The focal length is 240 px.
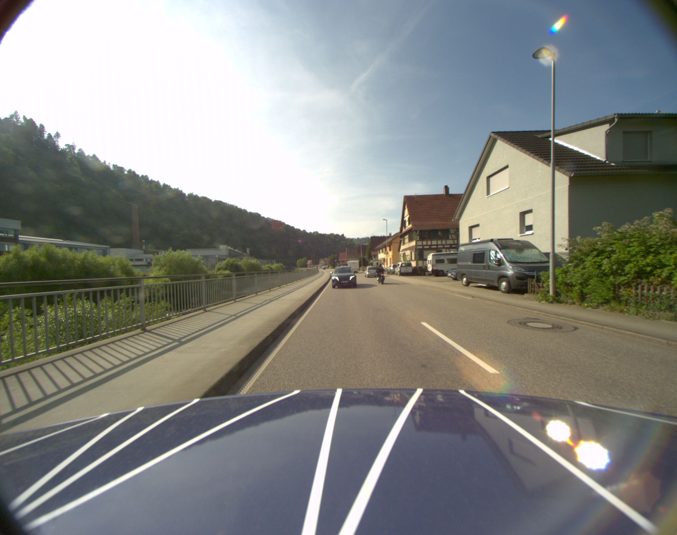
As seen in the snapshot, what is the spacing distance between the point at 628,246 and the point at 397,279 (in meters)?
19.0

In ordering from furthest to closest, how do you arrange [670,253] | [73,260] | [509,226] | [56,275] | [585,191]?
1. [73,260]
2. [56,275]
3. [509,226]
4. [585,191]
5. [670,253]

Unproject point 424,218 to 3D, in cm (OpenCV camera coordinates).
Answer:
(1090, -663, 3071)

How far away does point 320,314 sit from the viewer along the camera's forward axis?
28.2 ft

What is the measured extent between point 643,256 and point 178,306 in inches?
464

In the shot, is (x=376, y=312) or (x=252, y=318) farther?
(x=376, y=312)

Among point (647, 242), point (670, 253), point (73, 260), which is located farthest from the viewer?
point (73, 260)

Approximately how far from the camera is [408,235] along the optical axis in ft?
109

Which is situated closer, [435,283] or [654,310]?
[654,310]

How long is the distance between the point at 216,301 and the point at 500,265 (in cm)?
1173

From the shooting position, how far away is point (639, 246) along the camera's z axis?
5.83 m

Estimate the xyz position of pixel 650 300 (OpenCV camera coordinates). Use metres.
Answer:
(7.15, 0.71, 5.47)

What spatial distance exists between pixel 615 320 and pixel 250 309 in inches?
417

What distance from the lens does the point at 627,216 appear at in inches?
399

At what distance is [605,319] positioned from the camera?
604cm

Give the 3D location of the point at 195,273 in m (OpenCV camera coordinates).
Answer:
(-32.78, 0.85, 53.88)

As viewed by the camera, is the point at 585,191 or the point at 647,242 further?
the point at 585,191

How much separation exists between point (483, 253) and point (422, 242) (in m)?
18.4

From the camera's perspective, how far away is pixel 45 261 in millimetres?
26560

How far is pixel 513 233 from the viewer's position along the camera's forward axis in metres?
13.2

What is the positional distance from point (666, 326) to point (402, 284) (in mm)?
15098

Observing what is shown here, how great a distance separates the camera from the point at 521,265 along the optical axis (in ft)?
33.2

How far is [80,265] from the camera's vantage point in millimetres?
29961
